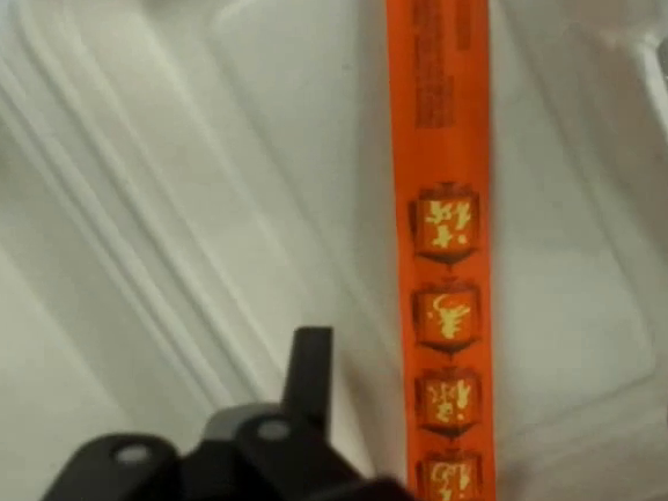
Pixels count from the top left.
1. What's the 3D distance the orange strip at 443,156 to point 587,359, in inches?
3.5 in.
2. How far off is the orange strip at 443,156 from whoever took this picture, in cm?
23.6 cm.
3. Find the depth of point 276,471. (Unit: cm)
11.0 cm.
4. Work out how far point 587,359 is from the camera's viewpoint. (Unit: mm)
273 mm.
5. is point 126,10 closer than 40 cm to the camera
Yes.
